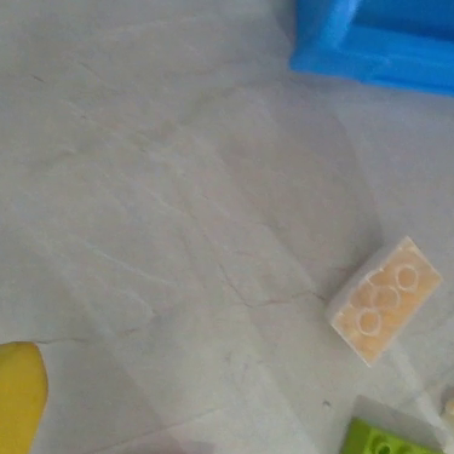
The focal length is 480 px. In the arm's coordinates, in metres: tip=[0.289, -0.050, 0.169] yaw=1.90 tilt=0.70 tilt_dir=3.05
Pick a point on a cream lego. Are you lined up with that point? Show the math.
Cream lego: pixel (384, 298)
Where the gripper would land if it went straight down: (165, 311)
Gap right in the image ≈ 0.110 m
Gap up in the image ≈ 0.005 m
Image right, in the arm's axes = (cos(yaw), sin(yaw)) = (cos(1.90), sin(1.90)) = (-0.323, 0.946)
Image up, in the arm's axes = (-sin(yaw), cos(yaw)) = (-0.946, -0.323)
Move = gap right × image right + gap up × image up = 0.110 × (-0.323, 0.946) + 0.005 × (-0.946, -0.323) = (-0.040, 0.102) m
New position = tip + move = (0.289, -0.050) + (-0.040, 0.102) = (0.249, 0.052) m
Length of the move = √((-0.040)² + 0.102²) = 0.110 m
Lined up (within 0.02 m)? 0.110 ≥ 0.02, so no
